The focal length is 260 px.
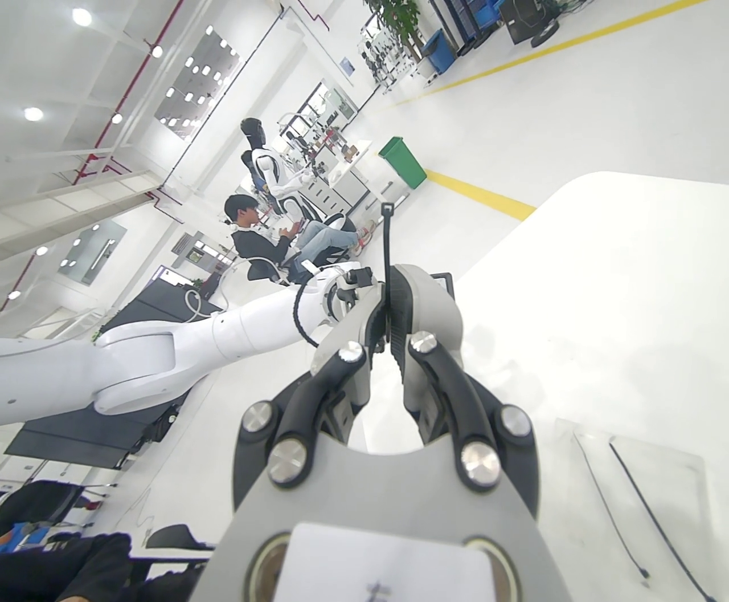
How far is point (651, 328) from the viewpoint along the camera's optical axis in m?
0.266

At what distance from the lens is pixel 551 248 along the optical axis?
40.0 cm

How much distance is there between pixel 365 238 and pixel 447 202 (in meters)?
0.986

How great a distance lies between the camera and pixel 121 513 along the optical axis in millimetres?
2999

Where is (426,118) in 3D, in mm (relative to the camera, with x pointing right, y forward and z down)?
(573, 3584, -2312)

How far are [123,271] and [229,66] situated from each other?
4.615m

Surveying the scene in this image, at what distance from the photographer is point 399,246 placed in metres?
2.150

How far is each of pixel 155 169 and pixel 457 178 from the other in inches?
267.07

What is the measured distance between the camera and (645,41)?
1.521 m

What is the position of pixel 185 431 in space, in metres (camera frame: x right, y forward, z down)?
(-2.553, 3.224, 1.898)

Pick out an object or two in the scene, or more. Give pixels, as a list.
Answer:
- thin black zip tie (387, 239)
- clear sheet (683, 456)

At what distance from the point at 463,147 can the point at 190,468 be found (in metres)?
4.112

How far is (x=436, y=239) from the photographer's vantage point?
184.1 centimetres

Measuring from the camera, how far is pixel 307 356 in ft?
7.392

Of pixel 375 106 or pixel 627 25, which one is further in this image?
pixel 375 106

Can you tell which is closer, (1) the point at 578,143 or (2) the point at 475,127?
(1) the point at 578,143

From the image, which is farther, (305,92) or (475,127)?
(305,92)

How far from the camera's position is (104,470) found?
3804mm
